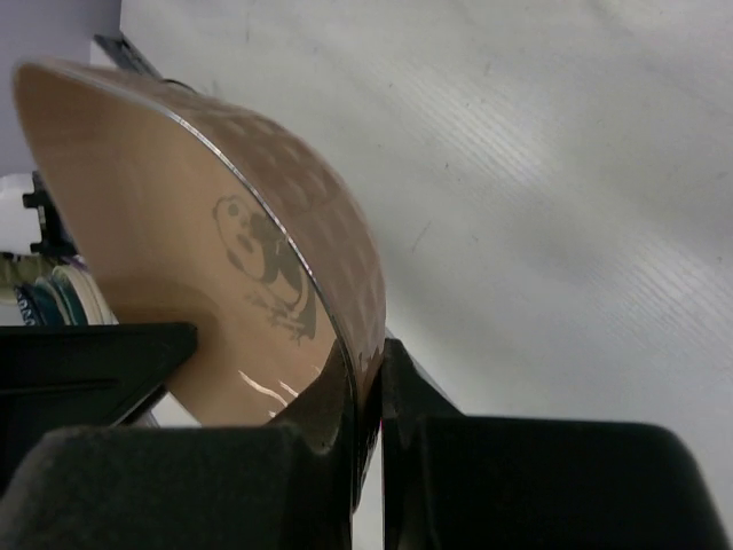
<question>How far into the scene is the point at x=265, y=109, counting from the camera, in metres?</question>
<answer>0.425</answer>
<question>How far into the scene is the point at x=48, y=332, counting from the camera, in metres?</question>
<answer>0.166</answer>
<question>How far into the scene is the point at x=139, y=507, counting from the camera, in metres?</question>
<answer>0.031</answer>
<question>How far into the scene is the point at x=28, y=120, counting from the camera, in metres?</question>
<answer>0.139</answer>
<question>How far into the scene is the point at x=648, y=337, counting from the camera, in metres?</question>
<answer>0.253</answer>
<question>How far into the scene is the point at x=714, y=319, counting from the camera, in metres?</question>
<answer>0.231</answer>
